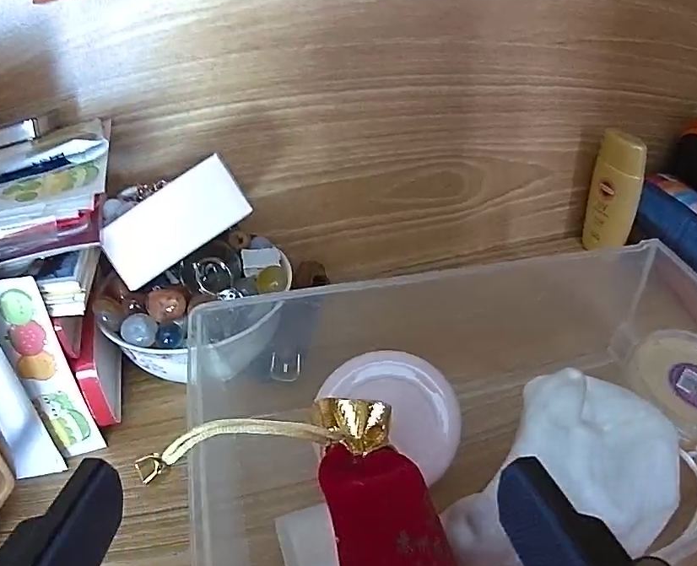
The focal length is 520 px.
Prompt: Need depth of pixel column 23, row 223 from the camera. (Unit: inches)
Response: 7 inches

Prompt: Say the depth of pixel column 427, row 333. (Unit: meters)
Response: 0.26 meters

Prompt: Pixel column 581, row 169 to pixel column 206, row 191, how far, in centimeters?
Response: 31 centimeters

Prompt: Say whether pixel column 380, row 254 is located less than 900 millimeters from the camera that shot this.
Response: yes

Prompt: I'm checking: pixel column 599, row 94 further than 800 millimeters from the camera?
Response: no

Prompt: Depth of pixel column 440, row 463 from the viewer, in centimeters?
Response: 19 centimeters

